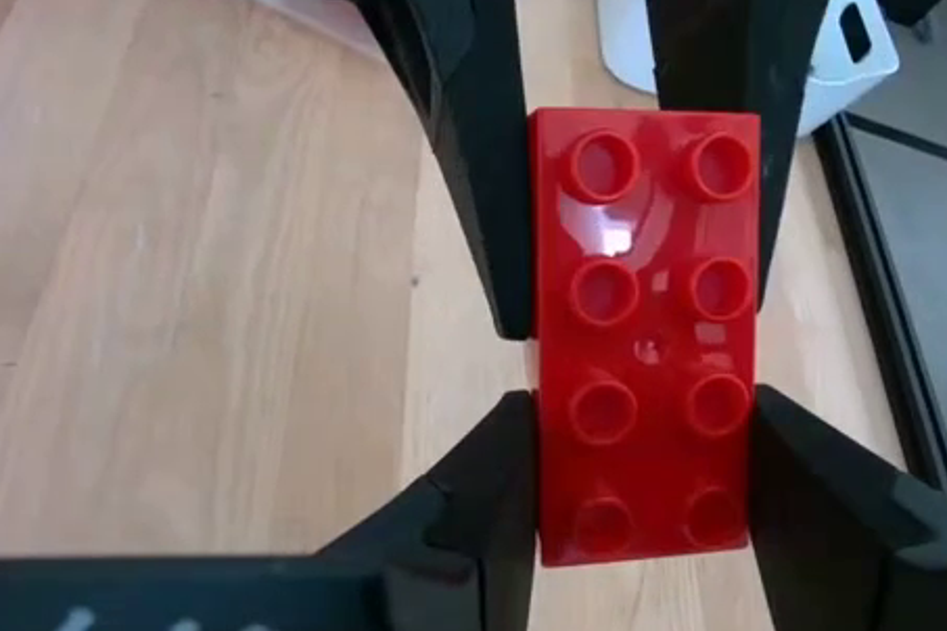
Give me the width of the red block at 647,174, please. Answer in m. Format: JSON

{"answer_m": 0.029}

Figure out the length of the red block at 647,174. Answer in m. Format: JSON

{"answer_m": 0.059}

